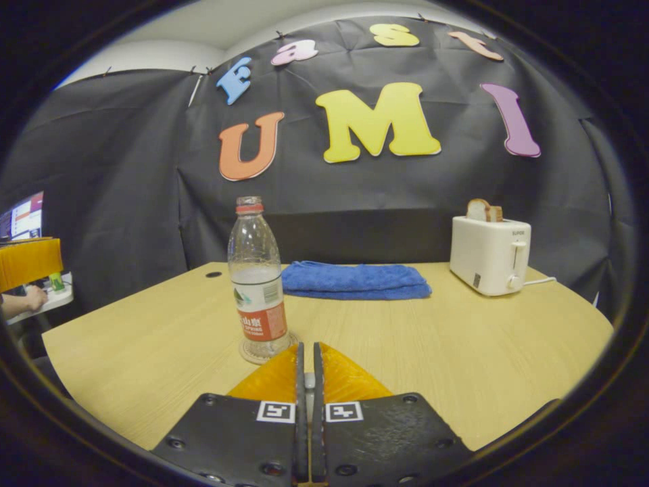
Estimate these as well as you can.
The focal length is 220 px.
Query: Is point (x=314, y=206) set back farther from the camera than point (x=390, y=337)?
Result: Yes
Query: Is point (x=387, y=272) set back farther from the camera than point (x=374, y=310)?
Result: Yes
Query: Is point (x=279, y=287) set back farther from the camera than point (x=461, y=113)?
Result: No
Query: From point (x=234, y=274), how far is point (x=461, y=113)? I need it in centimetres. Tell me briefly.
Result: Estimated: 72.6 cm.
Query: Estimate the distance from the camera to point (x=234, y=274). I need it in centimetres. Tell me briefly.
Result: Depth: 22.3 cm.
